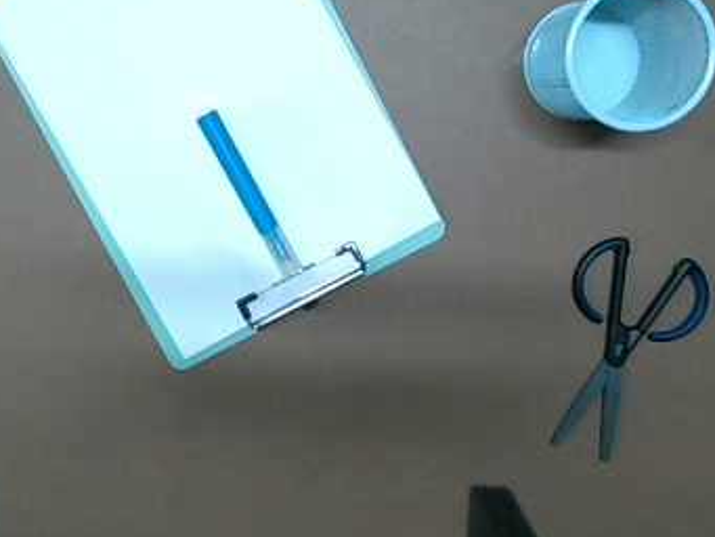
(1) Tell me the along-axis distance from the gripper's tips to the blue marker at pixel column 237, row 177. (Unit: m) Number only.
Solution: 0.409
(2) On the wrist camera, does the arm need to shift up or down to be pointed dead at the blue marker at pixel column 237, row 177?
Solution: up
